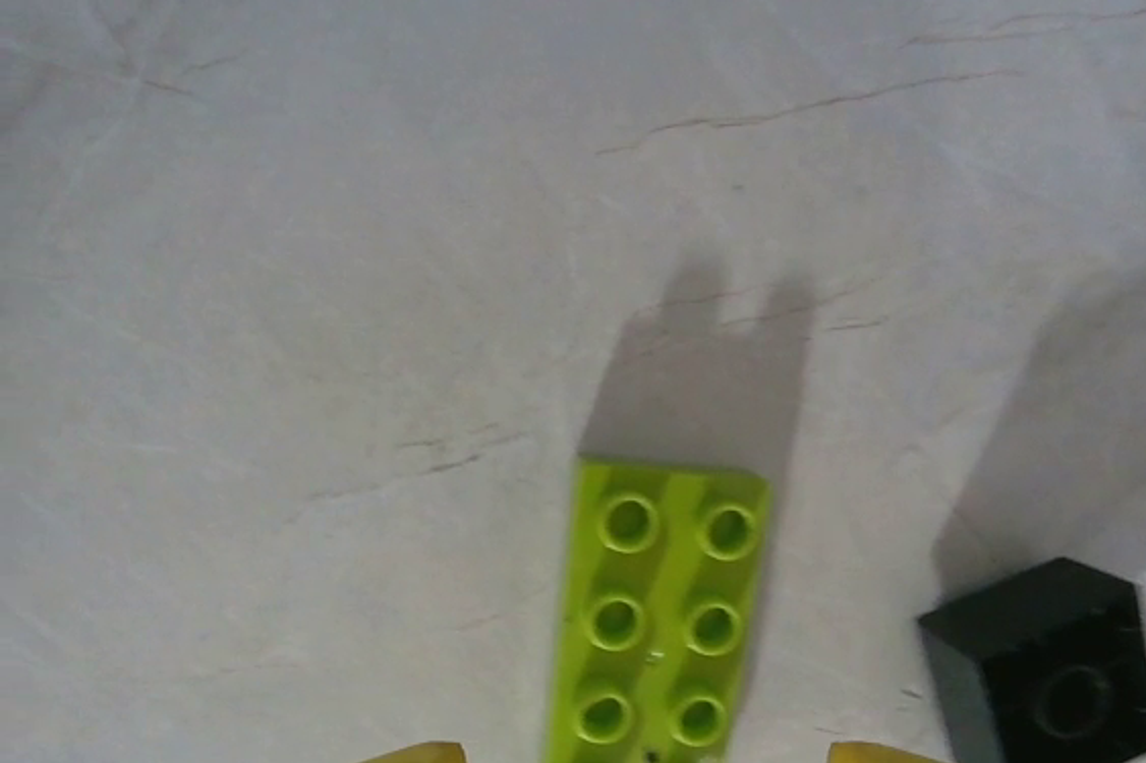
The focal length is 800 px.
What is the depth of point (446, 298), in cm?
12.5
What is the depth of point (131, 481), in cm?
12.1
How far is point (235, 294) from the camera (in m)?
0.12
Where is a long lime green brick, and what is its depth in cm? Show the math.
Position in the image: (658, 641)
Opposite edges: (559, 639), (745, 659)
Span in the image = sqrt((745 - 559)^2 + (659 - 639)^2) = 187 px
True span: about 3.1 cm
Distance from the camera = focal length * true span / span in the image = 800 * 3.1 / 187 = 13.3 cm
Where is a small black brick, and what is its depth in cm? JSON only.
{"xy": [1047, 672], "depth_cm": 13.2}
